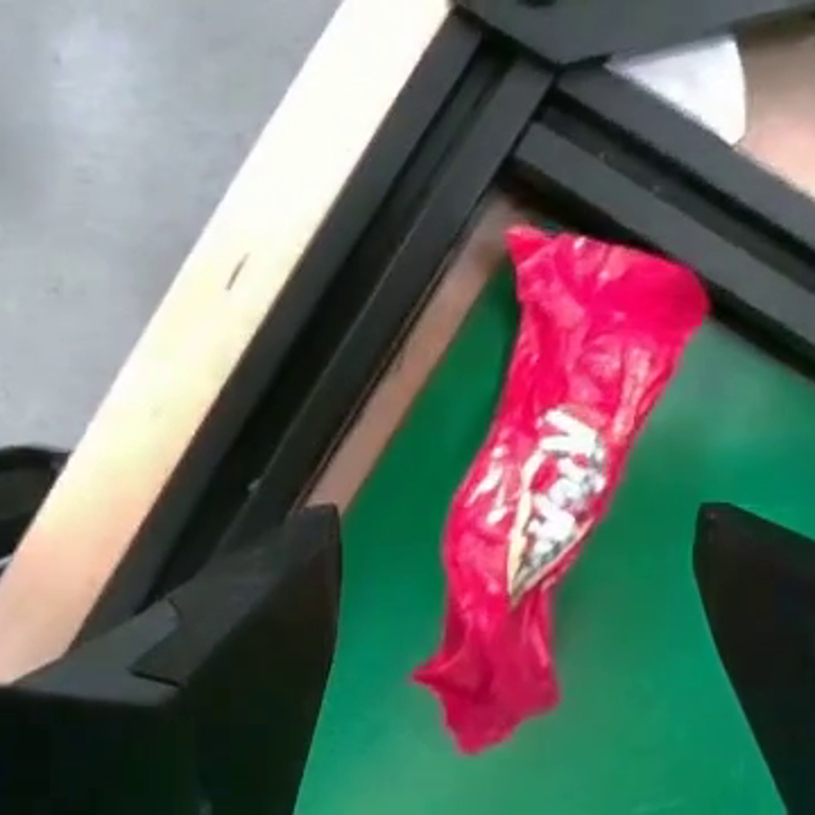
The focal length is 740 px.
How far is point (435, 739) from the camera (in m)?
0.145
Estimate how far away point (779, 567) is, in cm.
8.4
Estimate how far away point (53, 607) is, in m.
0.128
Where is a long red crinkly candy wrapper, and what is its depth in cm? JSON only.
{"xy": [616, 304], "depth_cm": 12.2}
